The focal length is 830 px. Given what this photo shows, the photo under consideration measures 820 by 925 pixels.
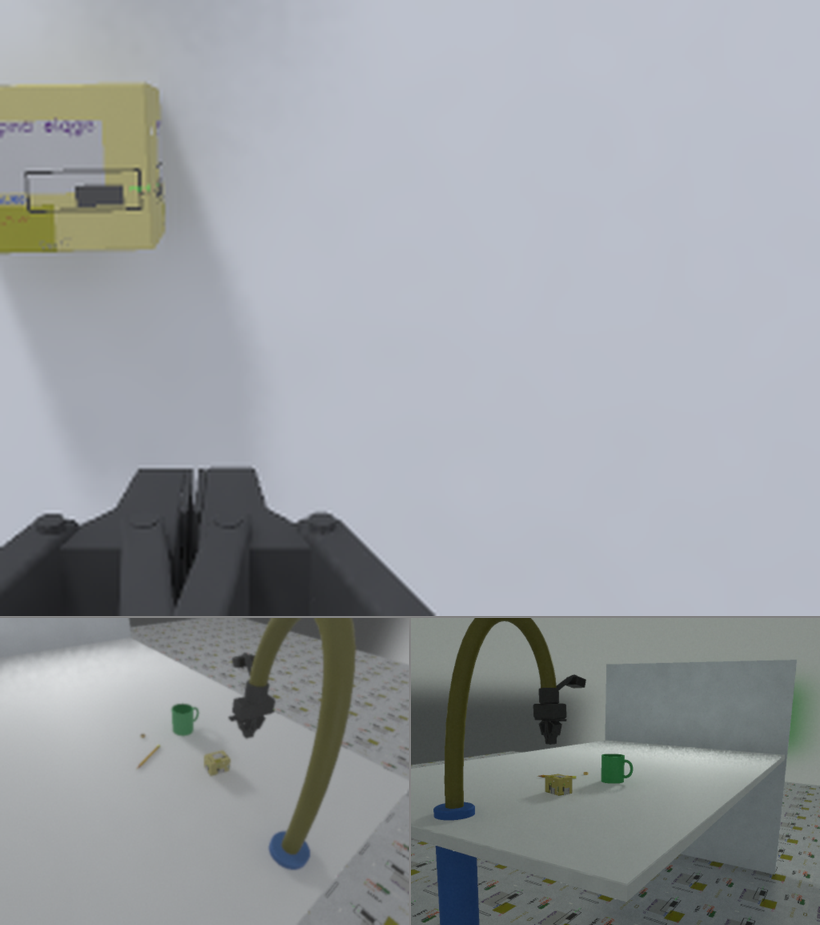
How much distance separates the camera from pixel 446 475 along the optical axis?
1.101 feet

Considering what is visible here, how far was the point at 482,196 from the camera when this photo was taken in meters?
0.32

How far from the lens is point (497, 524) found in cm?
34.4

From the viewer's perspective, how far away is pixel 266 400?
31.3 cm

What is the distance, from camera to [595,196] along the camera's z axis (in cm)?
32.4

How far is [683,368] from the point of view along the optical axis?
34.6cm

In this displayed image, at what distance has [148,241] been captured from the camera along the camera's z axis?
0.24 m
